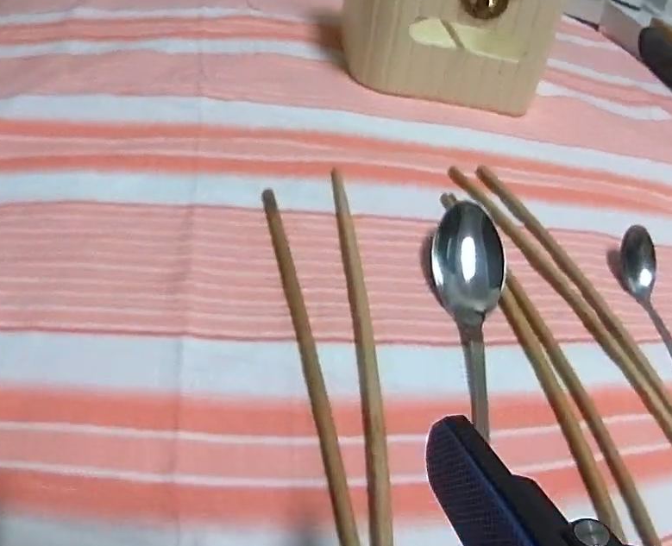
Input: Straight-line distance, the table seen at (35, 232) to the cream utensil holder seen at (449, 16)? Write numbers in words.
Output: twelve inches
Input: What's the spatial distance between the large shiny metal spoon seen at (467, 284) and the smaller long-handled spoon seen at (648, 284)? Write numbers in words.
Output: five inches
Input: What's the distance to the cream utensil holder seen at (449, 16) from the camera position? Write numbers in words.
Output: fourteen inches
Input: I need to know: is the large shiny metal spoon seen at (467, 284) nearer the camera than pixel (392, 442) is? Reply YES or NO.
Output: NO
Input: Depth estimate for the table seen at (35, 232), please. Write numbers in words.
Output: nine inches
Input: How far off is the smaller long-handled spoon seen at (648, 284) from whoever took this picture? Write numbers in words.
Output: eleven inches
